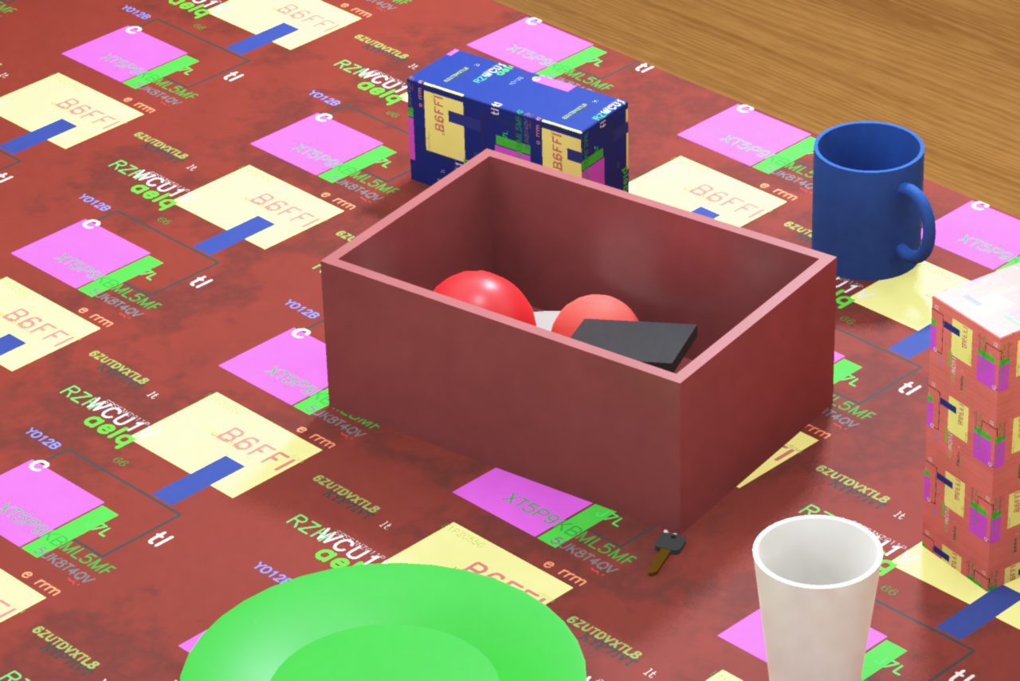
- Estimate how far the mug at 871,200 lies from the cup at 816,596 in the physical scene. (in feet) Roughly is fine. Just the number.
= 2
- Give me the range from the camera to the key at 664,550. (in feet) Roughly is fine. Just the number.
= 8
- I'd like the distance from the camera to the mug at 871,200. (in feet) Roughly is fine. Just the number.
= 9
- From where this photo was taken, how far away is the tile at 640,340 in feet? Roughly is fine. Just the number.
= 8
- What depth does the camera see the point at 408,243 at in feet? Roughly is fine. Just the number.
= 8
